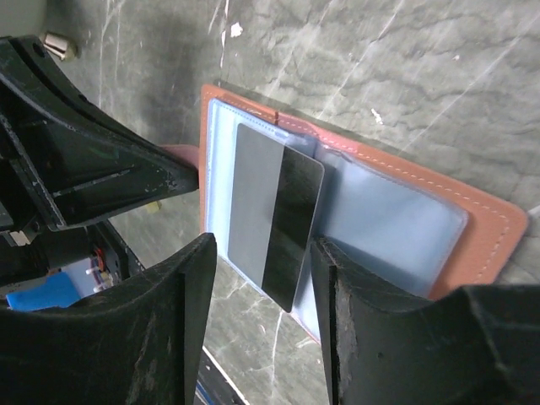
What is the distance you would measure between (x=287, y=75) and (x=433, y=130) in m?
0.07

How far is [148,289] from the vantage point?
0.08 meters

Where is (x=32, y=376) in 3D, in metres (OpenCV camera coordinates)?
(-0.033, 0.024, 0.045)

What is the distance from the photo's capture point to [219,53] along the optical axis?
173mm

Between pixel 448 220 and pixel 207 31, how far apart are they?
15.0 centimetres

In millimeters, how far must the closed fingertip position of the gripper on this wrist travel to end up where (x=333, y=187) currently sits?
37

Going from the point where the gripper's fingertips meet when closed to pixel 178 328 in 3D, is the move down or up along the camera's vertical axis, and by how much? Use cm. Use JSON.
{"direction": "down", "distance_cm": 2.1}

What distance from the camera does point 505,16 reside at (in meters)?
0.09

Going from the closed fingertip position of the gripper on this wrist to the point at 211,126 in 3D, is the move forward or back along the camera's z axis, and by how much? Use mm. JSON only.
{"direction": "forward", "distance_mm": 25}

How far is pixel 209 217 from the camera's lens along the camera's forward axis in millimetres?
203

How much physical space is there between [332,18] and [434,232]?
8.6 centimetres

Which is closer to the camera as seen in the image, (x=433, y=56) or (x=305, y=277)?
(x=433, y=56)

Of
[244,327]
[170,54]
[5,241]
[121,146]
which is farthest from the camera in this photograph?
[5,241]

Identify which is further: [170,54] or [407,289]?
[170,54]

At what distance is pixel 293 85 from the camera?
145 mm

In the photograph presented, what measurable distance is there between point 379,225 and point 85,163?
162mm

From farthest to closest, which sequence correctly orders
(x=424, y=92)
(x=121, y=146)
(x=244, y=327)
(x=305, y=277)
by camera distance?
(x=244, y=327), (x=121, y=146), (x=305, y=277), (x=424, y=92)

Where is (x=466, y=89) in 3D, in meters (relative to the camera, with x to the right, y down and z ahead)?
(0.057, -0.033, 0.098)

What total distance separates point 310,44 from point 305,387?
189 mm

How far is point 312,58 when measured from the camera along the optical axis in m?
0.13

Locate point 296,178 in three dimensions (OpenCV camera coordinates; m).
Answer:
(0.008, -0.009, 0.140)

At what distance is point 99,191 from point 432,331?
0.653 ft

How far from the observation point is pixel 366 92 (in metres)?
0.12

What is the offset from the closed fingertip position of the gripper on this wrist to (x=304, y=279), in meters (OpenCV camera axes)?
(0.017, 0.022, 0.011)

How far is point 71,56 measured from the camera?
320 mm

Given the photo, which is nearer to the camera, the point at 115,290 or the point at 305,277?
the point at 115,290

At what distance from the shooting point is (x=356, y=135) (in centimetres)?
12.9
